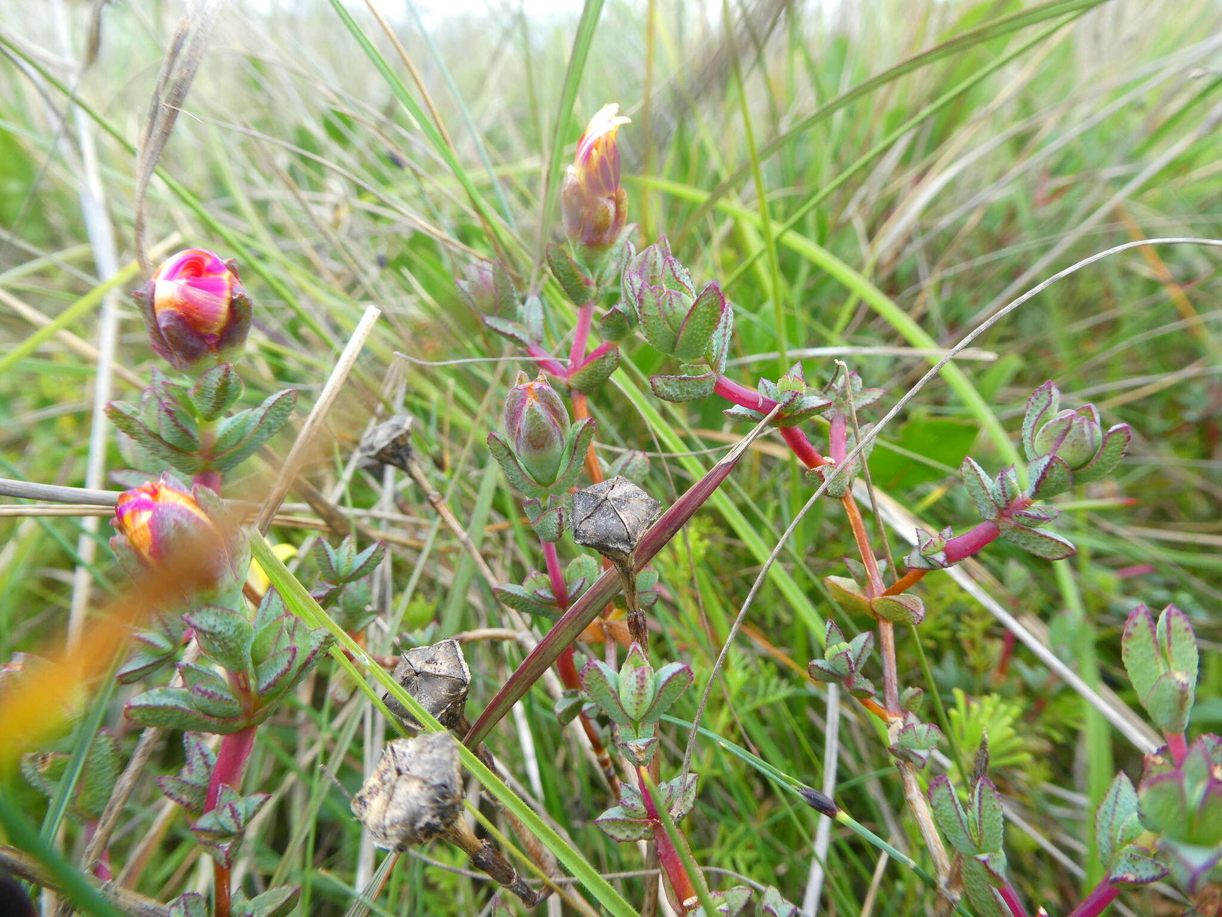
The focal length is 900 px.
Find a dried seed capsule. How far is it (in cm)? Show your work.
Pixel: (428, 805)
Edges: (382, 758), (533, 905)
Apparent span = √((533 - 382)² + (905 - 758)²) = 211 px
True span ≈ 1.6 cm
Distance from the camera = focal length · true span / apparent span = 900 · 1.6 / 211 = 6.8 cm
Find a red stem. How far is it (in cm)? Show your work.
Pixel: (572, 667)
Edges: (540, 539), (616, 799)
Apparent span = √((616 - 540)² + (799 - 539)²) = 271 px
True span ≈ 2.7 cm
Distance from the camera = focal length · true span / apparent span = 900 · 2.7 / 271 = 9.0 cm
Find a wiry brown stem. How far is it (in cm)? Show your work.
Pixel: (896, 722)
Edges: (848, 494), (947, 912)
Apparent span = √((947 - 848)² + (912 - 494)²) = 430 px
True span ≈ 3.8 cm
Distance from the camera = focal length · true span / apparent span = 900 · 3.8 / 430 = 8.0 cm
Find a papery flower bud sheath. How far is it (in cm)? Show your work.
Pixel: (595, 184)
Edges: (589, 246), (604, 105)
Apparent span = √((604 - 589)² + (246 - 105)²) = 142 px
True span ≈ 1.4 cm
Distance from the camera = focal length · true span / apparent span = 900 · 1.4 / 142 = 8.9 cm
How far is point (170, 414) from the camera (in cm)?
8.3
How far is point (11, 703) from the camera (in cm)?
7.4
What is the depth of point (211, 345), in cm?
8.5
